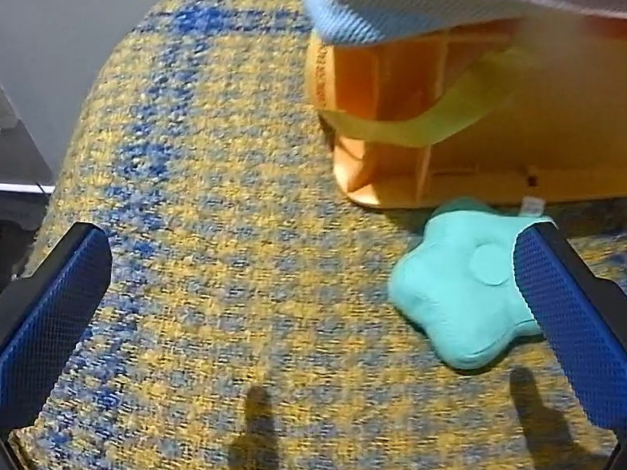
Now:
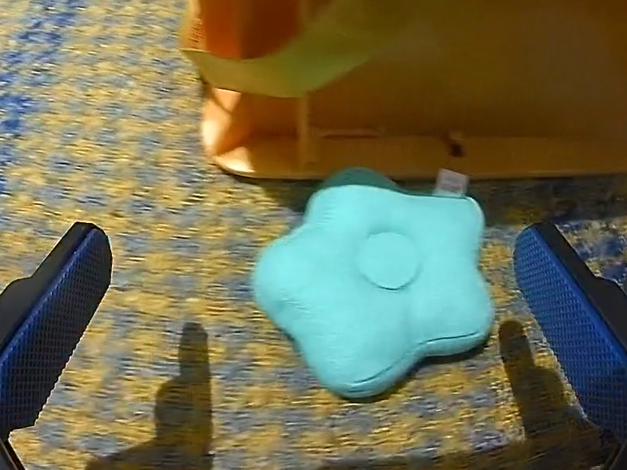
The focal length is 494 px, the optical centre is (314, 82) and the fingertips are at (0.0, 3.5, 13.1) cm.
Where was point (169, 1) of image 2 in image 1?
[284, 61]
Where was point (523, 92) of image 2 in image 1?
[582, 134]
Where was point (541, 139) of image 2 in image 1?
[596, 169]
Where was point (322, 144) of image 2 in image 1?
[432, 180]
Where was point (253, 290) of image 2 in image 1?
[387, 294]
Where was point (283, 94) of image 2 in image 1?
[410, 145]
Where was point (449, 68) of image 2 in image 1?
[524, 119]
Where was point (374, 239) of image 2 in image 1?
[479, 249]
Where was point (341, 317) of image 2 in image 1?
[459, 308]
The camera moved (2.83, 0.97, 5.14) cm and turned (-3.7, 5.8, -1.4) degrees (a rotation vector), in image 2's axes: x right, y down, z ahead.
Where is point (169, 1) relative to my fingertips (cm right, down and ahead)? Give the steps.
Match in image 1: (284, 61)
Lens distortion: too large to triangulate
Estimated depth ≈ 26.0 cm
Right of the camera ≈ -8.0 cm
Down from the camera ≈ -4.4 cm
From the fingertips = (right, down, depth) - fingertips = (-8.0, -4.4, 26.0) - (0.0, 3.5, 13.1) = (-8.0, -7.9, 12.9) cm
Would the fingertips close on that exact spot? no
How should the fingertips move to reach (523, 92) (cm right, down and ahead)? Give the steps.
Match in image 1: (582, 134)
Lens distortion: too large to triangulate
Estimated depth ≈ 16.9 cm
Right of the camera ≈ 7.6 cm
Down from the camera ≈ 0.3 cm
From the fingertips = (right, down, depth) - fingertips = (7.6, 0.3, 16.9) - (0.0, 3.5, 13.1) = (7.6, -3.2, 3.8) cm
Would the fingertips close on that exact spot? no
